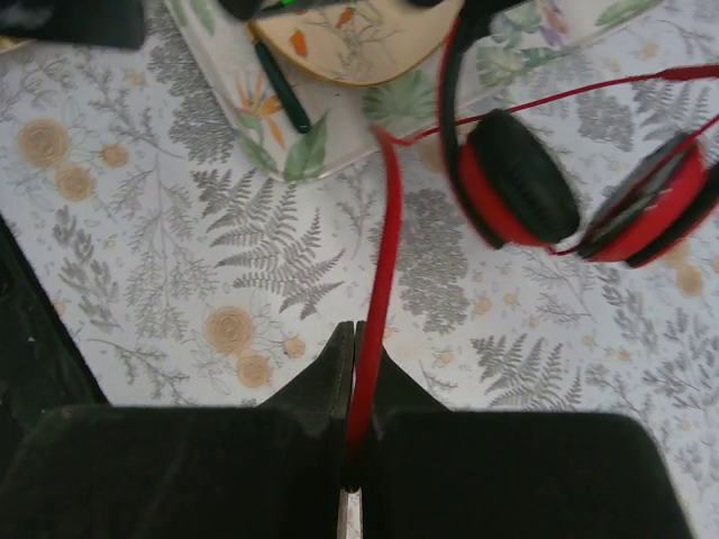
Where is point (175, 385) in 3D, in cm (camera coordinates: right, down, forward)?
(-15.5, 9.4, 37.0)

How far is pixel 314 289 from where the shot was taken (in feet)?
1.265

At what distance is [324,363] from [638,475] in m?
0.079

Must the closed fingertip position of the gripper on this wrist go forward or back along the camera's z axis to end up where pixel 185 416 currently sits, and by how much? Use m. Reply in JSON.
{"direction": "back", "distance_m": 0.115}

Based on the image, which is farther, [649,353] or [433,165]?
[649,353]

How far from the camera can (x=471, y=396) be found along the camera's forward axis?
40.3 centimetres

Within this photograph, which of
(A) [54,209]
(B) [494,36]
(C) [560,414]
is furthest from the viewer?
(B) [494,36]

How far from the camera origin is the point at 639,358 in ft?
1.394

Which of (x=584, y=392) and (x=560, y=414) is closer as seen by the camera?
(x=560, y=414)

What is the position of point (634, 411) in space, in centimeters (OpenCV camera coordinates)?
(26.6, 13.3, 42.4)

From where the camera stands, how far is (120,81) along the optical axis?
0.367 m

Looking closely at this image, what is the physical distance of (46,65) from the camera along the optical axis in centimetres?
35.9

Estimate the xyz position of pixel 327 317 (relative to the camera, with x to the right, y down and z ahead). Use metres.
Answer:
(-0.028, 0.037, 0.387)

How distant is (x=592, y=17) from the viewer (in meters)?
0.416

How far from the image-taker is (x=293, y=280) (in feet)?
1.259

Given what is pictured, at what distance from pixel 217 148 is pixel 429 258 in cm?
20.9

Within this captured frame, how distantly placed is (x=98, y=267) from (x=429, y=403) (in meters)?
0.363

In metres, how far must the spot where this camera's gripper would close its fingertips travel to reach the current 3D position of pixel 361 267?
0.243

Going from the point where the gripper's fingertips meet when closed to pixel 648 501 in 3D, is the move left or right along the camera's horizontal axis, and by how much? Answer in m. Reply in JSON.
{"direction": "right", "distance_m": 0.021}

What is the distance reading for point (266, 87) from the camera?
377 mm

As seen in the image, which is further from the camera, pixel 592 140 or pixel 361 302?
pixel 592 140

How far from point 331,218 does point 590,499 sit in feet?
1.203

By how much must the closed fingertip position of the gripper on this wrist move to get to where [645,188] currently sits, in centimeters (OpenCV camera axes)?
(14.8, -6.3, 7.5)

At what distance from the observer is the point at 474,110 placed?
405 millimetres

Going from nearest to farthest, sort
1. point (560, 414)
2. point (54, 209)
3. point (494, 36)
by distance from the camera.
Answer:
point (560, 414)
point (54, 209)
point (494, 36)

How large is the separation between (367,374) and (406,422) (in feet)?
0.202

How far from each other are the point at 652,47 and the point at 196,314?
0.502 meters
